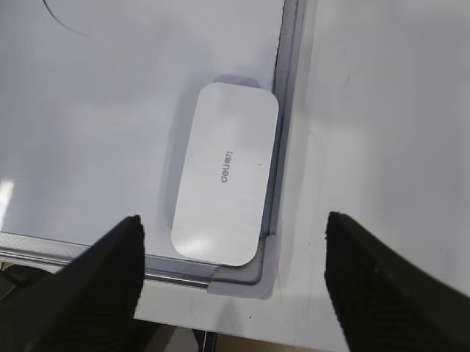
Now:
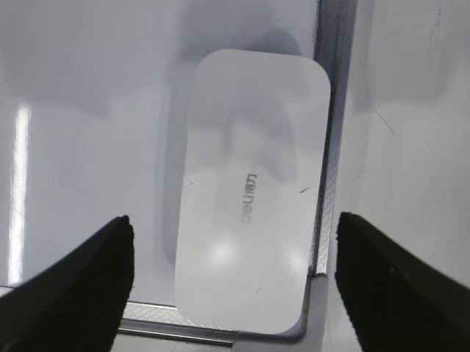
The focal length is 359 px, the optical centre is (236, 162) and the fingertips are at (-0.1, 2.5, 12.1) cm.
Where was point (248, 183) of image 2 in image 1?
[226, 157]
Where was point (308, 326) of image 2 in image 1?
[262, 273]
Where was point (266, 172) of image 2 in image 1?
[238, 151]
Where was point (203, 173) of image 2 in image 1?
[198, 148]
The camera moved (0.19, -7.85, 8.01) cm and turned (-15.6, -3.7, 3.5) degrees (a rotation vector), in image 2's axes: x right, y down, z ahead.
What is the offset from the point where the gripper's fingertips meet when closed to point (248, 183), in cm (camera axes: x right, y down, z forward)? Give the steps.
In image 1: (226, 157)
Lens distortion: small
Without the rotation = (226, 157) rotated by (15.6, 3.7, -3.5) degrees = (246, 56)
Disparity in y = 56 - 183 = -127 px
Pixels from centre = 56 - 162 = -106 px
Depth = (focal length * move down - pixels from centre * move ahead) / disparity = (359 * (-7.85) - (-106) * 8.01) / (-127) = (-2818.15 - (-849.06)) / (-127) = -1969.09 / (-127) = 15.5 cm
Right of the camera = (x - centre x) * depth / focal length = (248 - 236) * 15.5 / 359 = 0.5 cm
Down from the camera = (y - centre y) * depth / focal length = (183 - 162) * 15.5 / 359 = 0.9 cm
Offset = (right, down, depth) - fingertips = (0.5, 0.9, 15.5) - (-0.1, 2.5, 12.1) = (0.6, -1.6, 3.4) cm
Between the fingers? no
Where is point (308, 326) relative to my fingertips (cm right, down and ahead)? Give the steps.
In image 1: (262, 273)
Lens distortion: small
Without the rotation = (262, 273) rotated by (15.6, 3.7, -3.5) degrees = (287, 170)
Disparity in y = 170 - 326 = -156 px
Pixels from centre = 170 - 162 = 8 px
Depth = (focal length * move down - pixels from centre * move ahead) / disparity = (359 * (-7.85) - 8 * 8.01) / (-156) = (-2818.15 - 64.08) / (-156) = -2882.23 / (-156) = 18.5 cm
Right of the camera = (x - centre x) * depth / focal length = (308 - 236) * 18.5 / 359 = 3.7 cm
Down from the camera = (y - centre y) * depth / focal length = (326 - 162) * 18.5 / 359 = 8.5 cm
Offset = (right, down, depth) - fingertips = (3.7, 8.5, 18.5) - (-0.1, 2.5, 12.1) = (3.8, 6.0, 6.4) cm
Between the fingers? no
